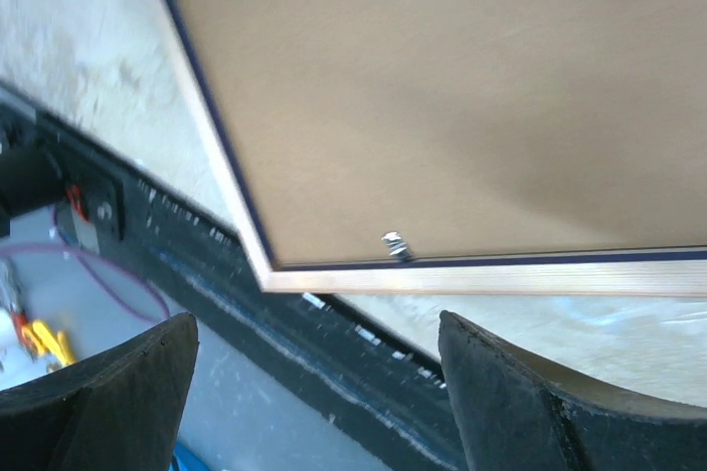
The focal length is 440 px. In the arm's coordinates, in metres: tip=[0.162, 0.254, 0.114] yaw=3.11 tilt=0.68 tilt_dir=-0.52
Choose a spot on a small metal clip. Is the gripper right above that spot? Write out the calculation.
Small metal clip: at (392, 238)
Going straight down, the gripper lands at: (433, 219)
Error right in the image ≈ -0.021 m
Error up in the image ≈ -0.018 m
Image right, in the arm's axes = (cos(yaw), sin(yaw)) = (cos(3.11), sin(3.11)) = (-1.000, 0.032)
Image up, in the arm's axes = (-sin(yaw), cos(yaw)) = (-0.032, -1.000)
Move = error right · image right + error up · image up = -0.021 · (-1.000, 0.032) + (-0.018) · (-0.032, -1.000) = (0.022, 0.017) m
Goal = tip + move = (0.162, 0.254) + (0.022, 0.017) = (0.184, 0.271) m
Distance to move = √(0.022² + 0.017²) = 0.028 m
Lined up (within 0.02 m)? 0.028 ≥ 0.02, so no
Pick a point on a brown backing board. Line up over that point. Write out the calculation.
Brown backing board: at (510, 128)
Going straight down, the gripper lands at: (433, 219)
Error right in the image ≈ 0.028 m
Error up in the image ≈ 0.050 m
Image right, in the arm's axes = (cos(yaw), sin(yaw)) = (cos(3.11), sin(3.11)) = (-1.000, 0.032)
Image up, in the arm's axes = (-sin(yaw), cos(yaw)) = (-0.032, -1.000)
Move = error right · image right + error up · image up = 0.028 · (-1.000, 0.032) + 0.050 · (-0.032, -1.000) = (-0.030, -0.049) m
Goal = tip + move = (0.162, 0.254) + (-0.030, -0.049) = (0.132, 0.205) m
Distance to move = √((-0.030)² + (-0.049)²) = 0.057 m
Already lined up (within 0.02 m)? 0.057 ≥ 0.02, so no
